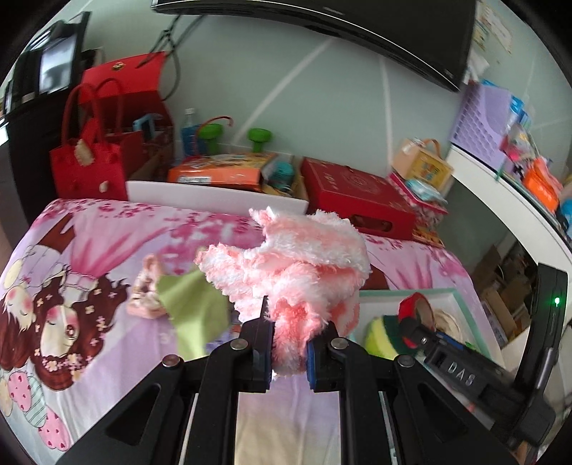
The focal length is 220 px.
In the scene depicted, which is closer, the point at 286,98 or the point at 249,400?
the point at 249,400

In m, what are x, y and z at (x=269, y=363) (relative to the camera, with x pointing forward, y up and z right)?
(0.072, -0.042, -0.006)

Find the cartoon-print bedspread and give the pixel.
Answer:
[88, 279]

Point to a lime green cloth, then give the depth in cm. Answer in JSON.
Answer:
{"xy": [194, 303], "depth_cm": 22.4}

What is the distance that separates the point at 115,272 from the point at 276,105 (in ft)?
2.032

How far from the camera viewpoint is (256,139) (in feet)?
1.947

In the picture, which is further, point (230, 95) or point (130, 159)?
point (230, 95)

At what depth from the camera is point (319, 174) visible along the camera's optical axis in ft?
1.935

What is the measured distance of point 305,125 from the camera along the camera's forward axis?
63.1 centimetres

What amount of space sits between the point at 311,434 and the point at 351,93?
816 mm

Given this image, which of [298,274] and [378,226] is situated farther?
[378,226]

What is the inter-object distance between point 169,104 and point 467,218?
1523 mm

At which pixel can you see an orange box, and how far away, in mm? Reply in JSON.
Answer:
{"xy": [221, 171], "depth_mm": 444}

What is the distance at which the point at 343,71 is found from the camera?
506 millimetres

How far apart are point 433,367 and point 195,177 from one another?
51.8 centimetres

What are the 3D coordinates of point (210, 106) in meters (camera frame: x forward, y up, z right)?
(0.555, 0.433, -0.232)

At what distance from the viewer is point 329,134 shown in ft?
2.152

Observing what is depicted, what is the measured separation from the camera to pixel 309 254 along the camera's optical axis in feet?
0.346

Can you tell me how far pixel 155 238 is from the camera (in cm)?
32.7

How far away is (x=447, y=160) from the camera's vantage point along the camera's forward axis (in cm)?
65.3

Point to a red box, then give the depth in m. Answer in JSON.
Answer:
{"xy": [353, 196], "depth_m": 0.535}

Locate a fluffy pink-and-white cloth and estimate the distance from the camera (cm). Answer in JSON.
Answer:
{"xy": [296, 264], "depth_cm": 10.5}
